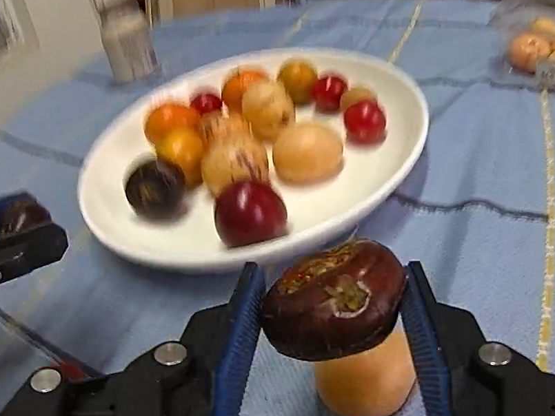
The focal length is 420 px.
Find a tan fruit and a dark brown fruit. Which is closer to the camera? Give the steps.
Tan fruit: pixel (365, 386), depth ≈ 15.0 cm
Dark brown fruit: pixel (335, 305), depth ≈ 10.4 cm
Depths: 10.4 < 15.0
Closer to the camera: dark brown fruit
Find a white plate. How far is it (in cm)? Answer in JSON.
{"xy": [132, 233], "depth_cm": 25.6}
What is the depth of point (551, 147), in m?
0.281
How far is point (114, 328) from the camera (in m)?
0.211
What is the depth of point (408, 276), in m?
0.113
